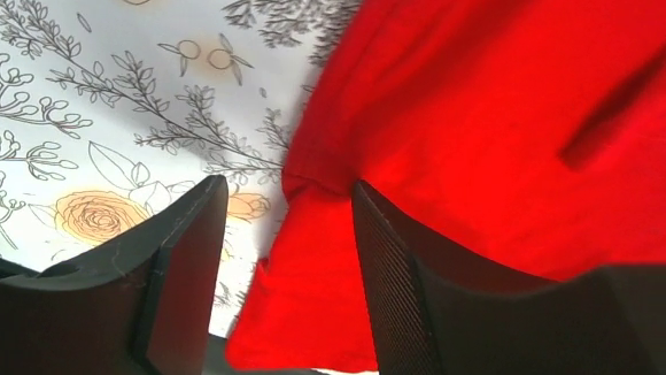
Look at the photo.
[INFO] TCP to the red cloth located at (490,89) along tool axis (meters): 0.01
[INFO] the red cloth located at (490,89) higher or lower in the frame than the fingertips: higher
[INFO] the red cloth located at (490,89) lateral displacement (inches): right by 2
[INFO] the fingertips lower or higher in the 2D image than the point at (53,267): higher
